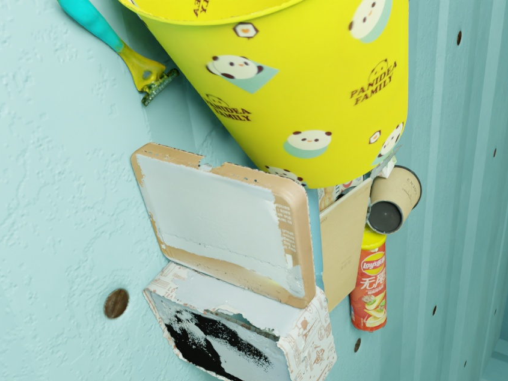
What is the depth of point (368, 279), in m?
0.958
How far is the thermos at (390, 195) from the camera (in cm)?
93.3
